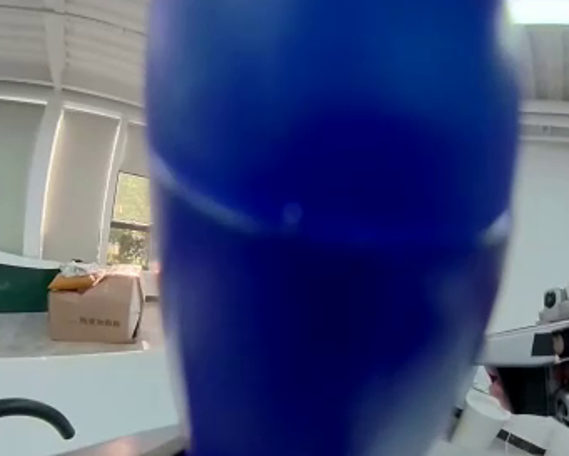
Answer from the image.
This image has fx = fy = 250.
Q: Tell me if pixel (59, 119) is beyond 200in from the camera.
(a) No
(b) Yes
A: a
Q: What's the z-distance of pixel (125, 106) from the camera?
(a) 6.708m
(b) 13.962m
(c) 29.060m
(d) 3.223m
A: d
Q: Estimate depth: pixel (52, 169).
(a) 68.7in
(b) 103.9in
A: b
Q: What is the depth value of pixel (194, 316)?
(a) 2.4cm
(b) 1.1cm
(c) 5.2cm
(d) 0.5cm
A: c
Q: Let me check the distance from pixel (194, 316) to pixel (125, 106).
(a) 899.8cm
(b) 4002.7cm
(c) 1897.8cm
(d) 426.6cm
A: d
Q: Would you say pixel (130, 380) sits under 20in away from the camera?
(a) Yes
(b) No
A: b
